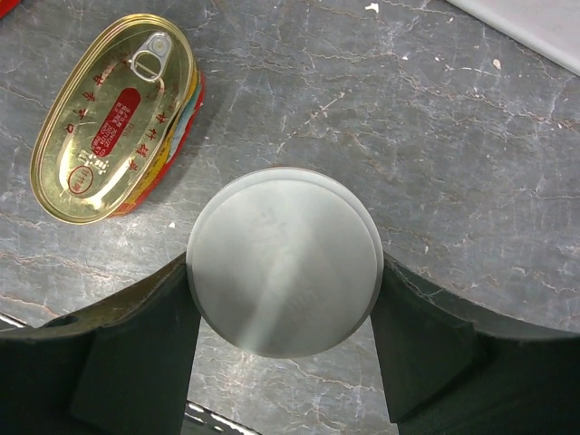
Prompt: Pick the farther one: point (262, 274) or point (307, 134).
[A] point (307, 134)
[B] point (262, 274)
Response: A

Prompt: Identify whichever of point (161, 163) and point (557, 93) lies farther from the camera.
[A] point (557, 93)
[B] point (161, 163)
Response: A

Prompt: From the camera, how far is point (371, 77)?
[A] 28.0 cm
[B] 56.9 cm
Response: A

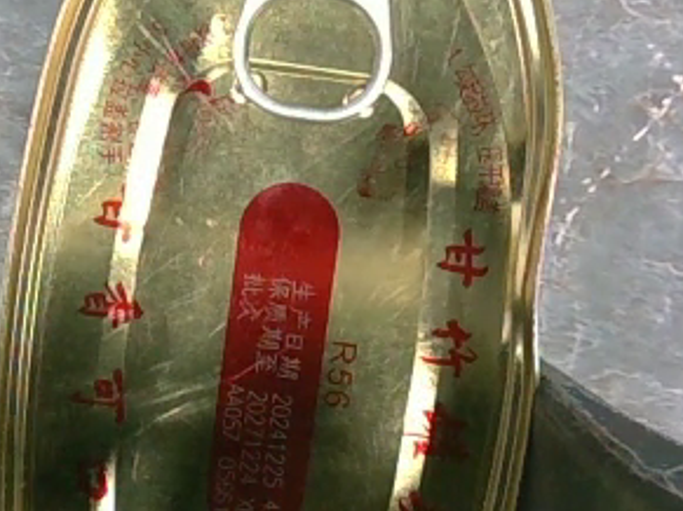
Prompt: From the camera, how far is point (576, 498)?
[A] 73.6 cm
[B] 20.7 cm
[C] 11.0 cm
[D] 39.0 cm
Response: C

